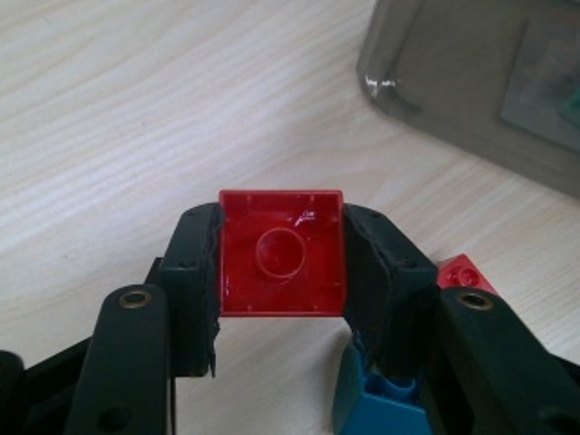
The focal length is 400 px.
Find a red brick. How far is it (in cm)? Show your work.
Location: (280, 252)
Edges: (283, 191), (283, 316)
Apparent size = 316 - 191 = 125 px
Real size ≈ 3.3 cm
Distance = focal length * real size / apparent size = 400 * 3.3 / 125 = 10.6 cm
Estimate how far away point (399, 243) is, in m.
0.086
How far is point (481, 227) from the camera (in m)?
0.179
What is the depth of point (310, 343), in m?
0.163
